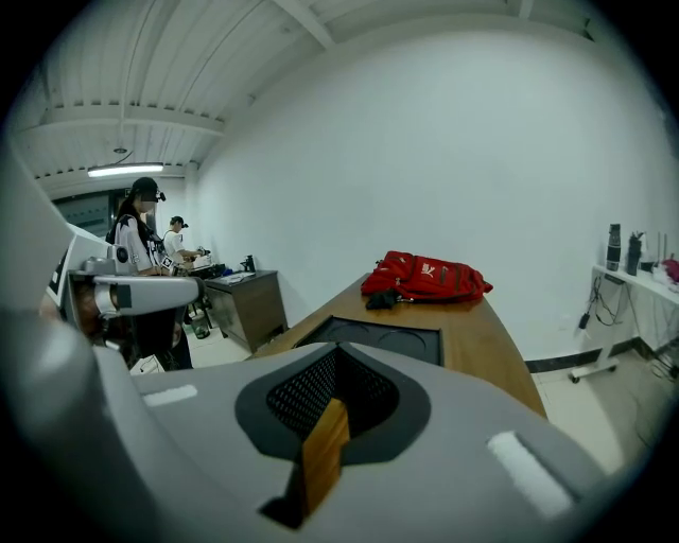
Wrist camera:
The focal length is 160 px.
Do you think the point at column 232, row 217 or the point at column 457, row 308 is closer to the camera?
the point at column 457, row 308
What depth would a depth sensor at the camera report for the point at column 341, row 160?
approximately 94.2 cm
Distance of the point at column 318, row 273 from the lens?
approximately 125.9 cm
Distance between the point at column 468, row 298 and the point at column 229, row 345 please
approximately 230.9 cm
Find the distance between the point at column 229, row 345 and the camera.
approximately 163.7 cm
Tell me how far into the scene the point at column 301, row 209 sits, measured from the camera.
approximately 119.2 cm
